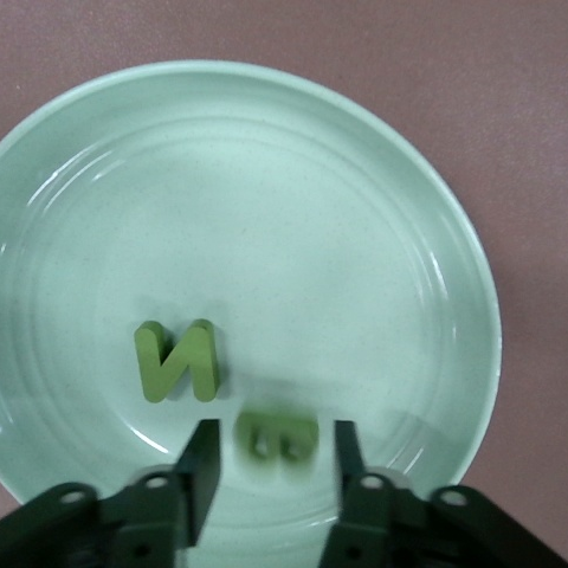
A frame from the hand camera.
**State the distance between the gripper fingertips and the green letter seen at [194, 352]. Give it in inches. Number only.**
2.0

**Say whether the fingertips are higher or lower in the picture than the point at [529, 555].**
higher

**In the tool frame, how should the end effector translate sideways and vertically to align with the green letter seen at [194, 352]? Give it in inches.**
1.2 left, 1.5 up

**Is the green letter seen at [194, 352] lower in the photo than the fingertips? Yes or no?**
no

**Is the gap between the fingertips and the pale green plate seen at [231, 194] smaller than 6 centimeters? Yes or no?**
no

